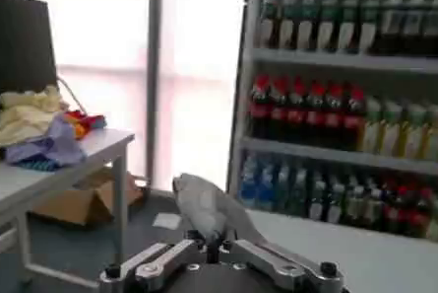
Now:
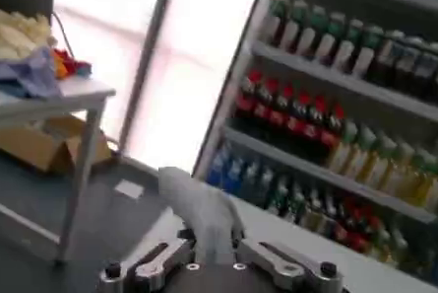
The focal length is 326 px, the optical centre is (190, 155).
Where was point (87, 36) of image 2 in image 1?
[93, 87]
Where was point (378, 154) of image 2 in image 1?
[409, 124]
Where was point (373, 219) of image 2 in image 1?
[423, 191]
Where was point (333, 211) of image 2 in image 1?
[378, 193]
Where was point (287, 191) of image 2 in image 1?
[325, 185]
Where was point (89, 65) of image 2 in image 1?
[102, 117]
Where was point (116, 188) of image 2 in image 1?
[155, 224]
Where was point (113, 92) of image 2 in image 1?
[132, 136]
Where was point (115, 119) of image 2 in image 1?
[137, 157]
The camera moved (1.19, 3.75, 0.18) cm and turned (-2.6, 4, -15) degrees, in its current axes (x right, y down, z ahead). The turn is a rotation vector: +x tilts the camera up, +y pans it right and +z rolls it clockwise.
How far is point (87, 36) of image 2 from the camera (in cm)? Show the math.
Same point in image 1: (93, 87)
Lens distortion: small
With the camera's turn undone = (93, 87) rotated by (2.6, -4, 15) degrees = (90, 43)
Parallax in y = 43 - 36 = 7 px, too small to triangulate
Depth: about 217.6 cm
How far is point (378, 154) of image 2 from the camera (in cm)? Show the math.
Same point in image 1: (409, 124)
Lens distortion: small
With the camera's turn undone = (409, 124) rotated by (2.6, -4, 15) degrees = (380, 163)
Parallax in y = 163 - 154 = 9 px, too small to triangulate
Depth: about 125.2 cm
